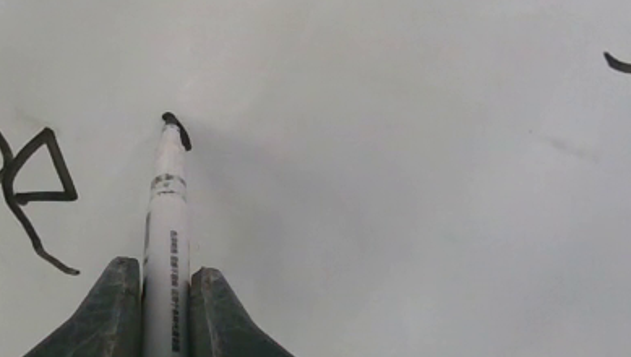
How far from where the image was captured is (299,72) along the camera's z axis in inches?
7.12

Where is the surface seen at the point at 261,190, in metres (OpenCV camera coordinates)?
(-0.015, 0.003, 0.199)

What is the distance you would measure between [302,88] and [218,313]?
8.5 cm

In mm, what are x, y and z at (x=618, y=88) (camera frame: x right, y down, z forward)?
(71, -21, 184)

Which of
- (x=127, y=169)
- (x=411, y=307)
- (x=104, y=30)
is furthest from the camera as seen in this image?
(x=411, y=307)

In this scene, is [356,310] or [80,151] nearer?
[80,151]

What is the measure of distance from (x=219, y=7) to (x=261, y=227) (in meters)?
0.07

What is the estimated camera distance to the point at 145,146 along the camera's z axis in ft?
0.63

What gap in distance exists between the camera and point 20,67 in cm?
17.9

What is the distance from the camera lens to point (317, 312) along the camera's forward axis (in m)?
0.22

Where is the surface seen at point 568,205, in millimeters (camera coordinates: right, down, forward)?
(66, 7, 201)

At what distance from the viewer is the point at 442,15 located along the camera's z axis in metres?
0.17

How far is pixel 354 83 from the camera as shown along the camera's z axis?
0.599ft

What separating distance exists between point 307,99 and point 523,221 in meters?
0.07

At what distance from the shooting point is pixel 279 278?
0.21 m

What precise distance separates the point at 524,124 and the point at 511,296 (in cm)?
5.6

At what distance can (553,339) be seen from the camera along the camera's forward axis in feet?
0.74

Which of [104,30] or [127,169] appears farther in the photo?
[127,169]

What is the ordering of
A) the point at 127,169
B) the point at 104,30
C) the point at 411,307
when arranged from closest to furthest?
the point at 104,30
the point at 127,169
the point at 411,307

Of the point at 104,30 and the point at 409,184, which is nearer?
the point at 104,30

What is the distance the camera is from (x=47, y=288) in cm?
22.0

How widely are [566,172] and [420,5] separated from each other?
0.199 ft
